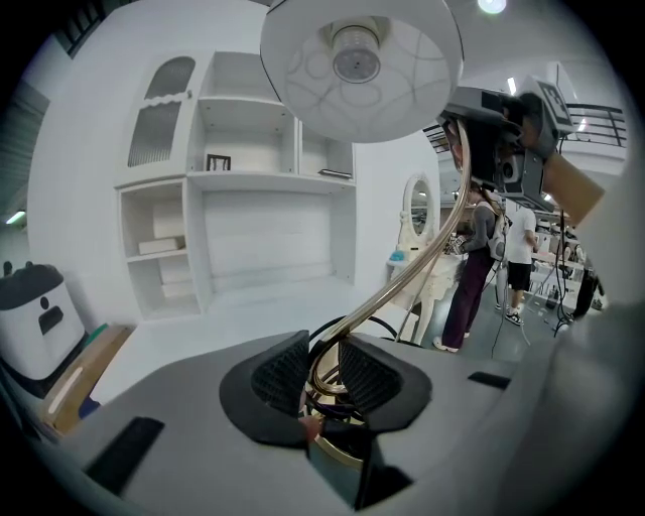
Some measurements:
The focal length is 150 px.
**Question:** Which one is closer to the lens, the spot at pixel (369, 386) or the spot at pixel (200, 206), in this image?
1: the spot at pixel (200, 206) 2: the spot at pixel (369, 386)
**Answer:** 2

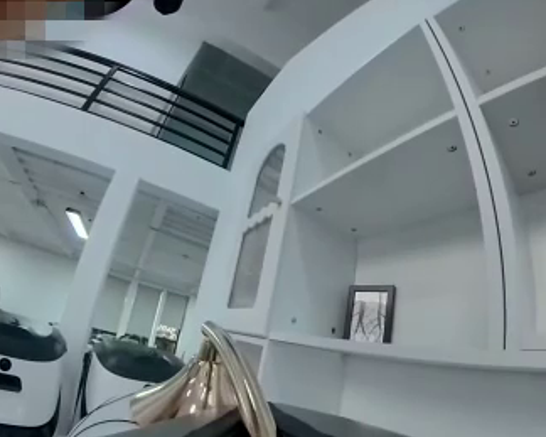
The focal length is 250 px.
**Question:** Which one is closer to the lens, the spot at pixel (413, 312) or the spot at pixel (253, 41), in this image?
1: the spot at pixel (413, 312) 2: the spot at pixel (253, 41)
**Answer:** 1

